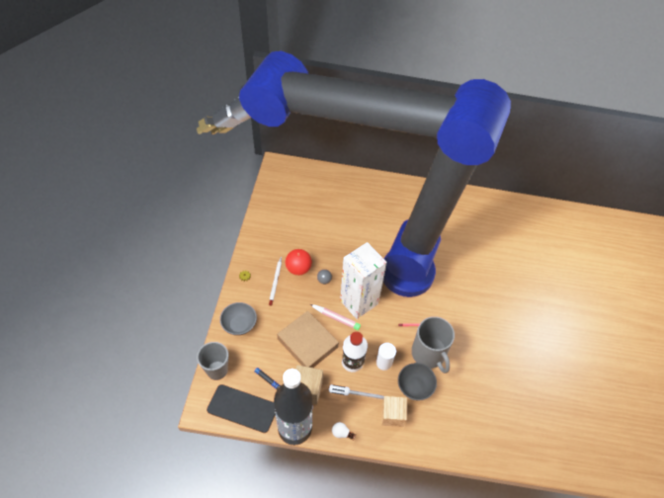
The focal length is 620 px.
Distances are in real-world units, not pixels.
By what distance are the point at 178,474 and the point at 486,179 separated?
4.520 ft

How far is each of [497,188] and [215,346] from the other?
91.5cm

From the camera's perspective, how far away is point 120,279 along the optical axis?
98.28 inches

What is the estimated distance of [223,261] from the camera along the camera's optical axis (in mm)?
2554

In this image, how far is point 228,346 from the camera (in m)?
1.501

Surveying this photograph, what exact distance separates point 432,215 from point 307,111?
0.341 metres

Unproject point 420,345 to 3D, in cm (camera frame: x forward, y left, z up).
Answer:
(141.6, -20.2, -22.0)

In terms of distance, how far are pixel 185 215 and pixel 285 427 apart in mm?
1567

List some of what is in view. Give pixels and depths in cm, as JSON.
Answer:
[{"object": "bulb", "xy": [342, 431], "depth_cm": 136.5}, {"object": "bottle", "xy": [293, 409], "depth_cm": 120.8}, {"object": "bowl", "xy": [238, 318], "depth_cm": 153.8}, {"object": "marker", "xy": [338, 317], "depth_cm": 153.2}]

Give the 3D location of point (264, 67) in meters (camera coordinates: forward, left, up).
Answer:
(1.296, 0.138, 0.373)

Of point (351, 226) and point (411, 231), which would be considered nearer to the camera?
point (411, 231)

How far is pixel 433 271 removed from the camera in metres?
1.591

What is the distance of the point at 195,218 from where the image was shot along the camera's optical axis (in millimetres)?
2665

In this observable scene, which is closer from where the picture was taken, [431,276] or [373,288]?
[373,288]

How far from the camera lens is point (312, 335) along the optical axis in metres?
1.487

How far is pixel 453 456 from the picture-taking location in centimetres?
136.9

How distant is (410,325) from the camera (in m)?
1.537
